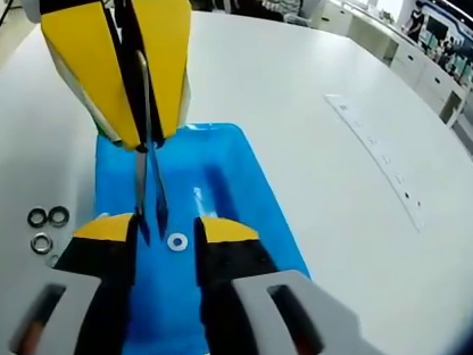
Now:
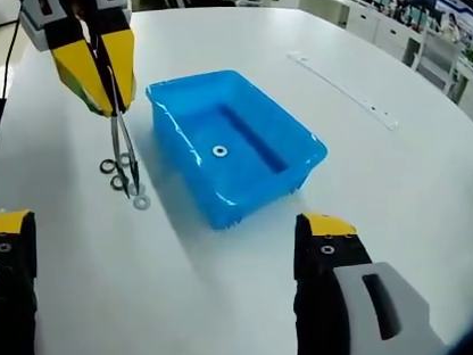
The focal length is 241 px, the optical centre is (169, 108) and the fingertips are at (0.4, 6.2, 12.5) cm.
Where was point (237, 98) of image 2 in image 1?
[231, 163]
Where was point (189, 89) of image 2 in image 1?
[182, 141]
